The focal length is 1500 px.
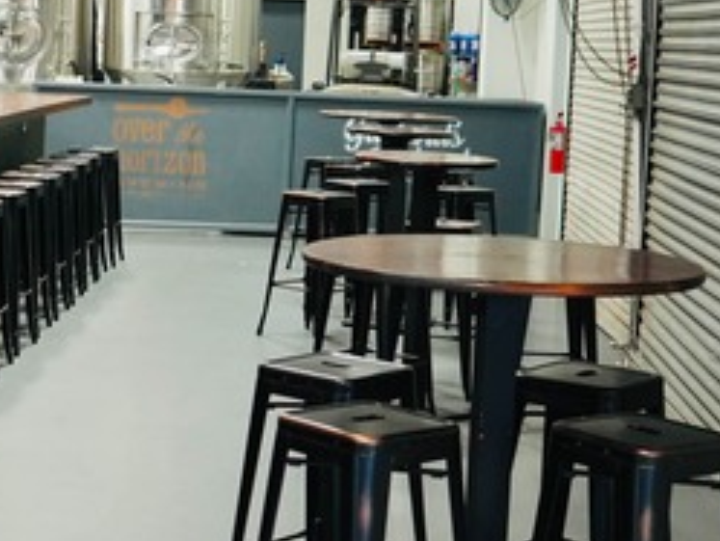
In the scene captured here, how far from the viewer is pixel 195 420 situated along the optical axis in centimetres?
520

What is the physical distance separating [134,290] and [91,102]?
238 centimetres

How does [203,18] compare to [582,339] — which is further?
[203,18]

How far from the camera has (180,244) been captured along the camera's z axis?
9.47 metres

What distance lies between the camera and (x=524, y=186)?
9887mm

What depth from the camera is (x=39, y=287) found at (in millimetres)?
6698

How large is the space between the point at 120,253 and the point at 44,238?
6.19 feet

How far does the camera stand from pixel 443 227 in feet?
19.5

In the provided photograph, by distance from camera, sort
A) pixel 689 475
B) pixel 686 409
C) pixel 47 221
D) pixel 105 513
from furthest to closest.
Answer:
pixel 47 221, pixel 686 409, pixel 105 513, pixel 689 475

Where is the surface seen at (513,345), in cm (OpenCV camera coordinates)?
(30, 15, 304)

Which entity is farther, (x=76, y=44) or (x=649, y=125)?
(x=76, y=44)

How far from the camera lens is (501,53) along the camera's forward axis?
1071 centimetres

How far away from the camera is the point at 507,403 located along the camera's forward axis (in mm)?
3042

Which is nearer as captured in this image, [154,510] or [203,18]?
[154,510]

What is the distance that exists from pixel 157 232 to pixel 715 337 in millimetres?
5400

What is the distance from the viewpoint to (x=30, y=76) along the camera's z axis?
10.3 m

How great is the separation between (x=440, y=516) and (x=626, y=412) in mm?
1175

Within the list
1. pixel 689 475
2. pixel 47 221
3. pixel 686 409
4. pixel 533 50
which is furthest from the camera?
pixel 533 50

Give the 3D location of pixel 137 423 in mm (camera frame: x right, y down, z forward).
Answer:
(-760, 518, 5109)

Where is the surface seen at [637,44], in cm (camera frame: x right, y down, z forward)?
(122, -100, 670)

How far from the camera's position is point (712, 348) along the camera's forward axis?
516 cm

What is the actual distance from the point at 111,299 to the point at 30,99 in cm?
141

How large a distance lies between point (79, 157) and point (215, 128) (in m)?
2.03
